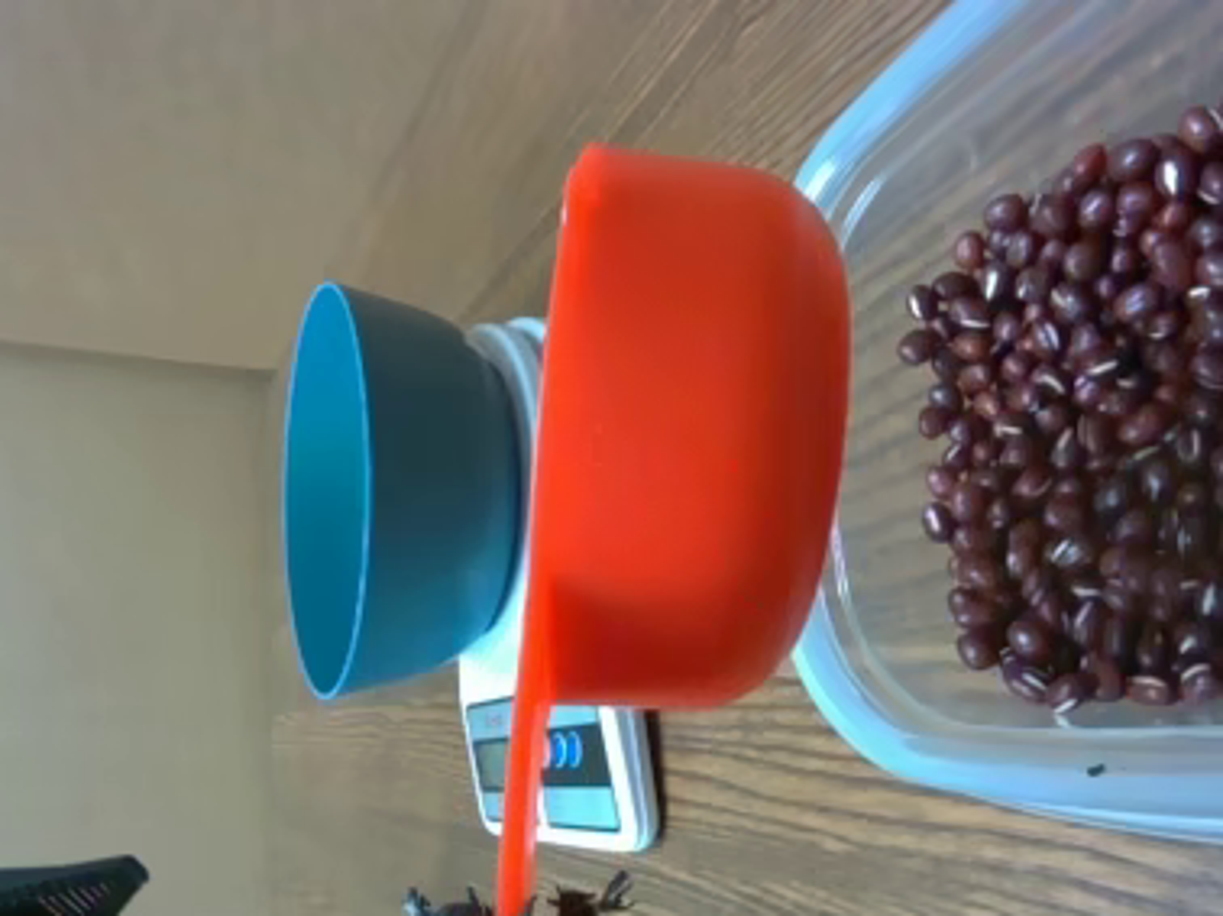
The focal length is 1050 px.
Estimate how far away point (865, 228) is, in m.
0.187
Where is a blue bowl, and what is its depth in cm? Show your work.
Position in the image: (402, 435)
Edge pixels: (394, 677), (412, 309)
Size in pixels = √((412 − 394)² + (677 − 309)²) = 368 px
Actual size ≈ 13.7 cm
Depth = focal length × actual size / size in pixels = 1050 × 13.7 / 368 = 39.1 cm
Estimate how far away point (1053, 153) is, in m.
0.172
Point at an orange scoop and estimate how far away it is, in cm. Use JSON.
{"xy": [697, 357], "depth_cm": 9.2}
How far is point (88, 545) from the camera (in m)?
1.116
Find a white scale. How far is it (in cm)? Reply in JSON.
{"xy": [596, 778], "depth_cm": 38.9}
